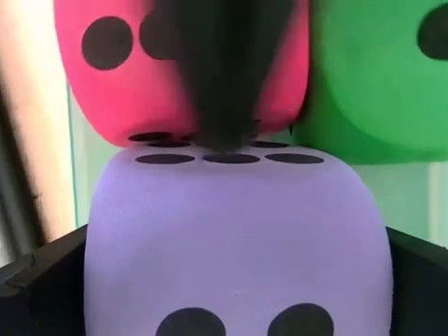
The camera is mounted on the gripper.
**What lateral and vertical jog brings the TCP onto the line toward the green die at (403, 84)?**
0.044 metres right, then 0.050 metres up

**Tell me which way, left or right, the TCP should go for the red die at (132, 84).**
left

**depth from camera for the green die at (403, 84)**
0.079 metres

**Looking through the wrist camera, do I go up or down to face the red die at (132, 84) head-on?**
up

